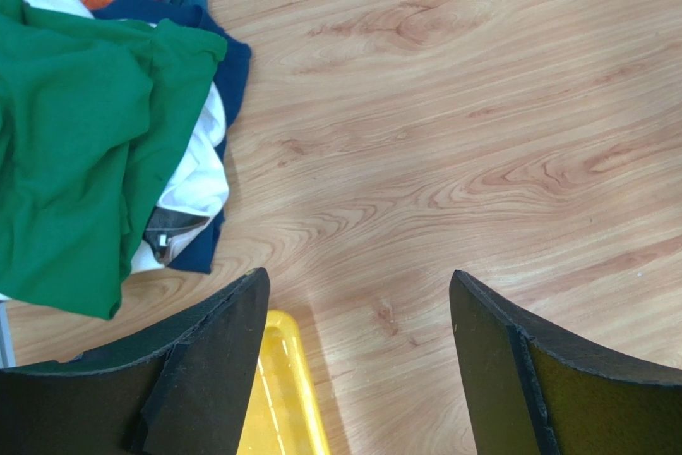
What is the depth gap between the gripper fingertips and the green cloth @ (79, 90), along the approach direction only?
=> 14.0 centimetres.
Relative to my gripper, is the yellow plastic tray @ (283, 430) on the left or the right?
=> Looks like left.
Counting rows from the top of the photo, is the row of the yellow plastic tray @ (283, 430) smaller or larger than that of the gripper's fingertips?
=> The row number is larger for the yellow plastic tray @ (283, 430).
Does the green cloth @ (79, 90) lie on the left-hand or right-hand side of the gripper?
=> For the green cloth @ (79, 90), it's left.
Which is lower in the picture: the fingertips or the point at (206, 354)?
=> In the picture, the point at (206, 354) appears lower than the fingertips.
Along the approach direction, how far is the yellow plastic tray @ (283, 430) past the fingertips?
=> 1.1 centimetres more.
